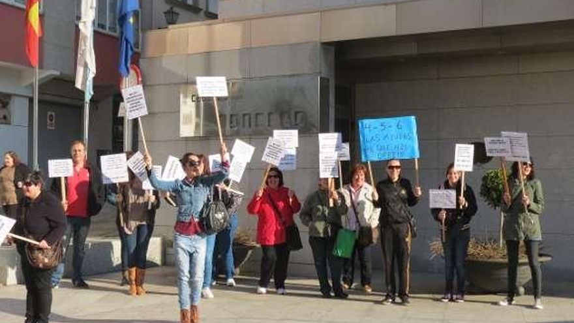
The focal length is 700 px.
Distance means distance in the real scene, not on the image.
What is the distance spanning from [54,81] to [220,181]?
57.6 ft

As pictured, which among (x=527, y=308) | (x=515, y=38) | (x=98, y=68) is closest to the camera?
(x=527, y=308)

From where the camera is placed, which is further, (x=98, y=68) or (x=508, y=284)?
(x=98, y=68)

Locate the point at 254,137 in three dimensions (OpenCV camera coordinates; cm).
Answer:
(-51, -38, 1114)

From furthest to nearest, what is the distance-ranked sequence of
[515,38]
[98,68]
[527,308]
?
[98,68], [515,38], [527,308]

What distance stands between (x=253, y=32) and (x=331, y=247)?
394cm

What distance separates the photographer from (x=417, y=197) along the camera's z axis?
846cm

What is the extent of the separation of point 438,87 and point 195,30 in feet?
13.5

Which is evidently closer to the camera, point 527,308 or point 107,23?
point 527,308

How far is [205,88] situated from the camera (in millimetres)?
8922

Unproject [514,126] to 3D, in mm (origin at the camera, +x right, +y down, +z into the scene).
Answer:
(3535, -548, 10930)

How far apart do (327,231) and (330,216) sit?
0.21 metres

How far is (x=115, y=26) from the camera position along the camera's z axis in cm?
2467

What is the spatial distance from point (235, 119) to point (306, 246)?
235cm

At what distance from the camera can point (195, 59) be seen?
11695 millimetres

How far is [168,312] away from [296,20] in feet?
16.4

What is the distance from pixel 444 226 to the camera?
8750 millimetres

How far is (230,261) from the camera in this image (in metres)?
10.0

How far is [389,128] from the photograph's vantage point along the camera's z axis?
8.78m

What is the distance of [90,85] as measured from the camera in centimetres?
1223

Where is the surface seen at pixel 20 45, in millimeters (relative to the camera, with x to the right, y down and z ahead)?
(-7516, -3275, 19828)

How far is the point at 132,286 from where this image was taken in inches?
361

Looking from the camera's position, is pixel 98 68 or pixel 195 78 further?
pixel 98 68
